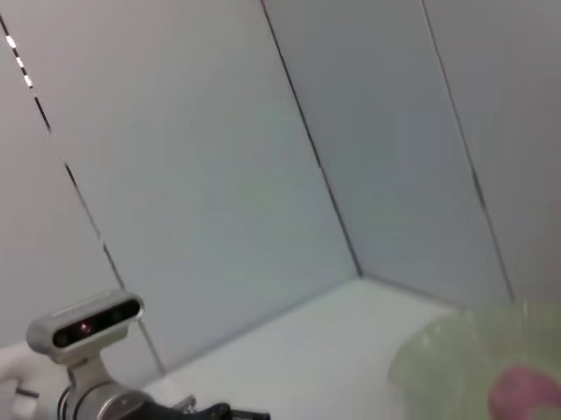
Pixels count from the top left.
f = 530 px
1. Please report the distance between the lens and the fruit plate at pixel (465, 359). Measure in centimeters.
60.2
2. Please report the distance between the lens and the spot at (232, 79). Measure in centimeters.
91.5
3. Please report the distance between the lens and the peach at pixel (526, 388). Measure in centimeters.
47.4
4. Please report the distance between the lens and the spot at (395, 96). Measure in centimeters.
69.3
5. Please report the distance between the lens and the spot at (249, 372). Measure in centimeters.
79.6
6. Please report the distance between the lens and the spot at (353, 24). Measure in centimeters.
70.3
